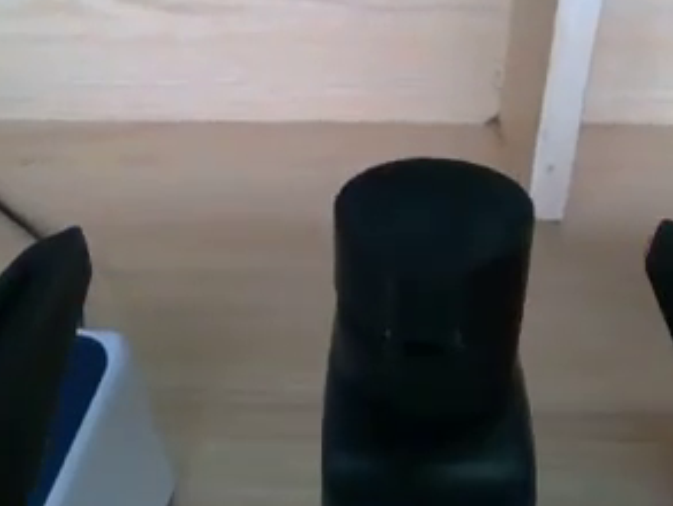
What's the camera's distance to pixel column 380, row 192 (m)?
0.12
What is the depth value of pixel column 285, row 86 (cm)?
44
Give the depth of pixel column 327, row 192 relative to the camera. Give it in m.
0.41
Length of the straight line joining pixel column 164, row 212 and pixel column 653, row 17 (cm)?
28
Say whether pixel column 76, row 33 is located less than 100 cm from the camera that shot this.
yes
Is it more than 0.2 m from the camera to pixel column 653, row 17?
yes
